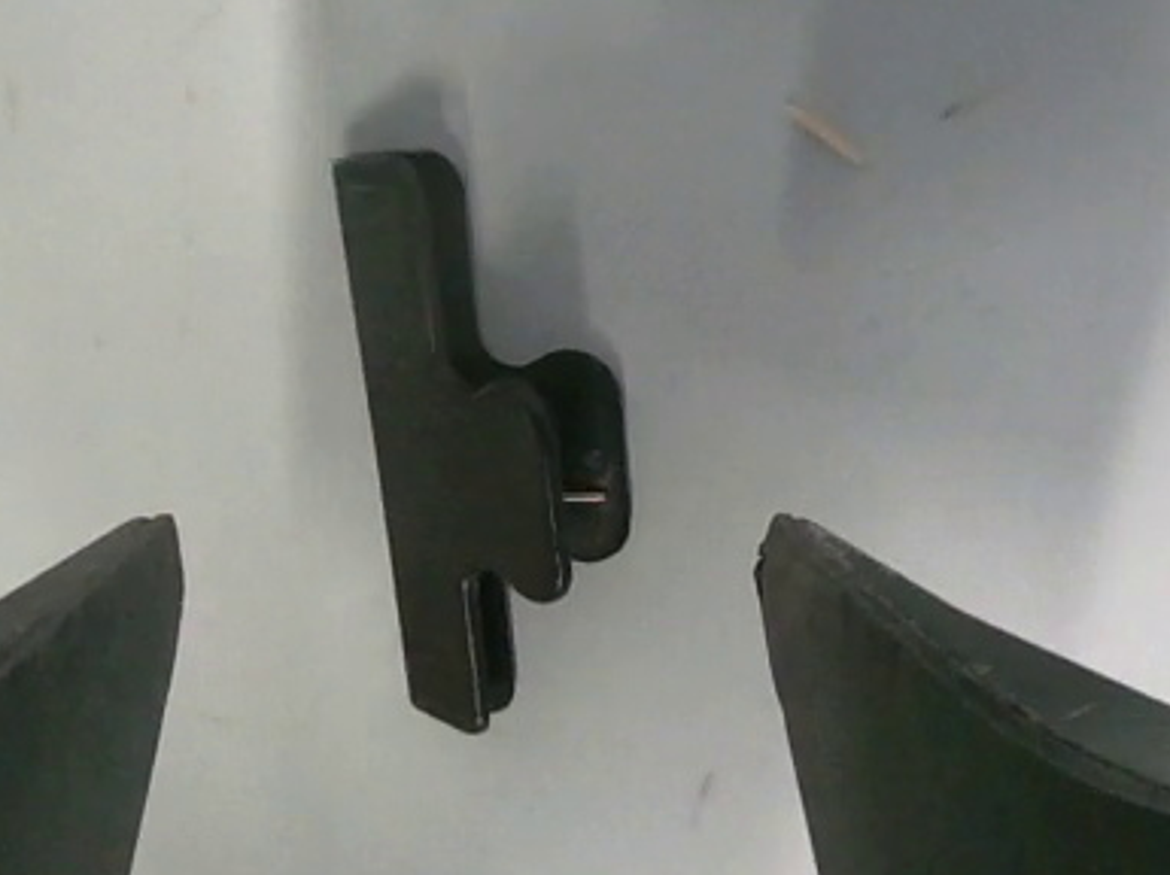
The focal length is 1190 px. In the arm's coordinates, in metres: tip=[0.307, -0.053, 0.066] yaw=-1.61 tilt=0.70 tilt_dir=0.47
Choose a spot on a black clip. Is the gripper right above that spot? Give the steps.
Black clip: at (475, 445)
Spot straight below the gripper: (564, 454)
Gap right in the picture ≈ -0.015 m
Gap up in the picture ≈ -0.001 m
Picture right, in the arm's axes = (cos(yaw), sin(yaw)) = (cos(-1.61), sin(-1.61)) = (-0.039, -0.999)
Picture up, in the arm's axes = (-sin(yaw), cos(yaw)) = (0.999, -0.039)
Move = gap right × picture right + gap up × picture up = -0.015 × (-0.039, -0.999) + (-0.001) × (0.999, -0.039) = (0.000, 0.015) m
New position = tip + move = (0.307, -0.053) + (0.000, 0.015) = (0.307, -0.038) m
Distance to move = √(0.000² + 0.015²) = 0.015 m
Lined up (within 0.02 m)? 0.015 < 0.02, so yes
